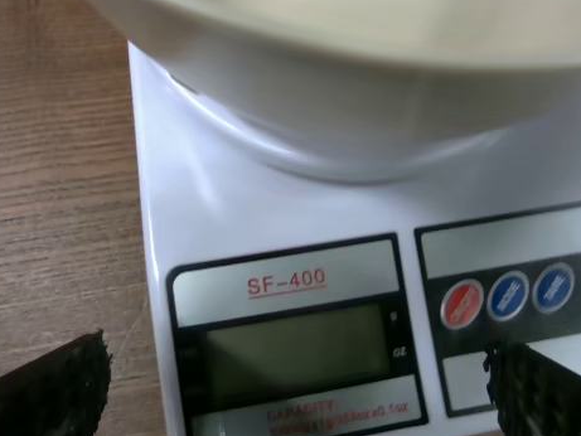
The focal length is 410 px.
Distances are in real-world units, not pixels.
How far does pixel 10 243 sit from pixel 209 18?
13.5 centimetres

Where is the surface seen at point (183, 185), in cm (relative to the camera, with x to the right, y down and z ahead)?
(-3.1, -0.9, 12.2)

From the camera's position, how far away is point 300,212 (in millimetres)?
120

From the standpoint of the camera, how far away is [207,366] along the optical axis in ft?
0.376

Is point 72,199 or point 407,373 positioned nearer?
point 407,373

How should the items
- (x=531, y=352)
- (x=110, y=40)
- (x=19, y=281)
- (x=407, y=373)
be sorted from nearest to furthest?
(x=531, y=352)
(x=407, y=373)
(x=19, y=281)
(x=110, y=40)

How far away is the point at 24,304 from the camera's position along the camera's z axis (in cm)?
13.8

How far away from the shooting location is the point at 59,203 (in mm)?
145

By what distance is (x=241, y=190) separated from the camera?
4.76 inches

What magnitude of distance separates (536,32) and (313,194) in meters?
0.074

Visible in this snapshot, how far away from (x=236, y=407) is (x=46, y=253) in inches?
3.30

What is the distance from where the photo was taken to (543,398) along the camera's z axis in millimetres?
77

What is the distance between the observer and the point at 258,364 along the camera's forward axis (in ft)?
0.378

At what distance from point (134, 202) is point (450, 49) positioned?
113 mm

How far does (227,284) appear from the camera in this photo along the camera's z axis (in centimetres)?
11.7

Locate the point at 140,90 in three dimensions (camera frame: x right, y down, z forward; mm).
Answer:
(-47, -40, 130)

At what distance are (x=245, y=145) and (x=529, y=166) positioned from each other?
0.088 meters

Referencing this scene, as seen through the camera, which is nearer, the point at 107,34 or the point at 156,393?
the point at 156,393

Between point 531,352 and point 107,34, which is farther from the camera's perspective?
point 107,34

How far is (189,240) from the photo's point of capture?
119 millimetres

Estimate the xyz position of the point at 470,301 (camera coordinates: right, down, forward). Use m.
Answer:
(0.053, 0.025, 0.118)

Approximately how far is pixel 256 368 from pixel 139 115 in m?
0.084

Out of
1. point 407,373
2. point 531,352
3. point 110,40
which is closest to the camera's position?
point 531,352
